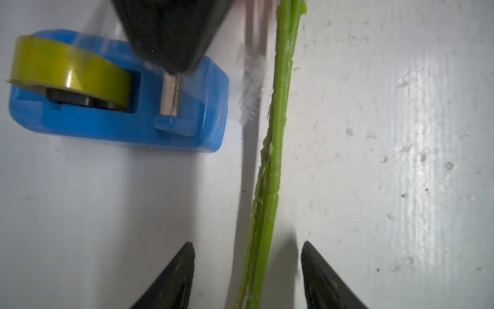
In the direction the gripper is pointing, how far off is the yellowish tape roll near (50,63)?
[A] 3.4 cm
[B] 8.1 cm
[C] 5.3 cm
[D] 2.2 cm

D

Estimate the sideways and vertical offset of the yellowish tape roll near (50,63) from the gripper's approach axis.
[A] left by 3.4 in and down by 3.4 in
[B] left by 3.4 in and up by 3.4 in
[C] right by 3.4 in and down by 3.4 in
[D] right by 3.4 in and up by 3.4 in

B

